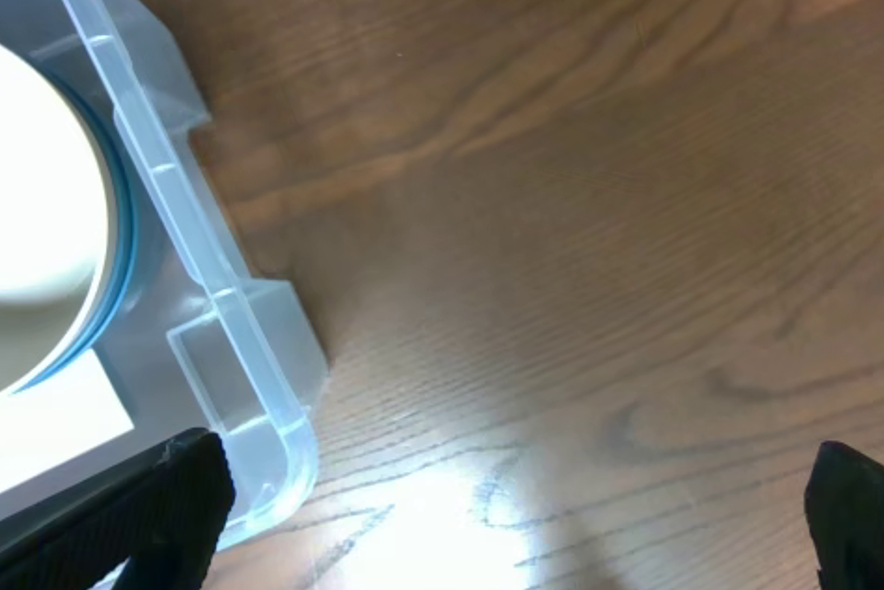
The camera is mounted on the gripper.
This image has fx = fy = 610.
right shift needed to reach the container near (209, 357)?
No.

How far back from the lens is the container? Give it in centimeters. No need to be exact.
35

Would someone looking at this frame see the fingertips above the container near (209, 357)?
No.

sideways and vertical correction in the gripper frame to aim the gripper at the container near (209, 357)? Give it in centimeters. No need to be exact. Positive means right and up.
-17, -12

